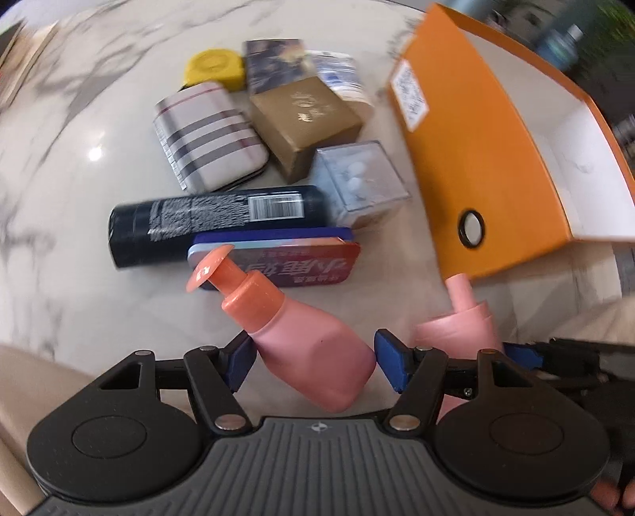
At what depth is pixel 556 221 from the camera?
0.364 feet

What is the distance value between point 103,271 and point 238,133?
0.449 ft

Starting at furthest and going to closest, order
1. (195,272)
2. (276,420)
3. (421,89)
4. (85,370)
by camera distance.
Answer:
(421,89) > (85,370) > (195,272) > (276,420)

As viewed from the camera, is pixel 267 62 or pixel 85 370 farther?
pixel 267 62

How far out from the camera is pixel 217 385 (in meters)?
0.07

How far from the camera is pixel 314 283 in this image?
18.9 cm

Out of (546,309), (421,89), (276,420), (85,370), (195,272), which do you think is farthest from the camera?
(546,309)

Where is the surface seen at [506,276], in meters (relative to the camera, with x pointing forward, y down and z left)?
(0.234, 0.016, -0.175)

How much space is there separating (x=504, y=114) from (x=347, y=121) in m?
0.10

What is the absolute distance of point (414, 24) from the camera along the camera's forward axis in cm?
35.0

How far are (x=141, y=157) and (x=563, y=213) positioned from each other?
0.28m

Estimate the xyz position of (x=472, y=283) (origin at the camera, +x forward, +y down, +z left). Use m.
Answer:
(0.222, 0.020, -0.129)

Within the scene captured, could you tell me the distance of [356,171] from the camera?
17.5 centimetres

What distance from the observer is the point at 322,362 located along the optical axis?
127 mm

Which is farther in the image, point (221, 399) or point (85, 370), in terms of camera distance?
point (85, 370)

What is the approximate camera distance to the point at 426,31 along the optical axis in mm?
181

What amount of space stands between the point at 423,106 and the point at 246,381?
24.3 cm

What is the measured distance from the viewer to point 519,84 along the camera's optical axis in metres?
0.24

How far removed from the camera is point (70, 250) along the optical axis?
0.16 m

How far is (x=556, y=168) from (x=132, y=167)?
51.5 cm

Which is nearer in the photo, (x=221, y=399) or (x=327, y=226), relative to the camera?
(x=221, y=399)

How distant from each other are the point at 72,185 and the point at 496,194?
30.9 cm

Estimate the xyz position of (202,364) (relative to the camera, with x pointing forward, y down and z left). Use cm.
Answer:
(8.5, 3.4, 3.7)
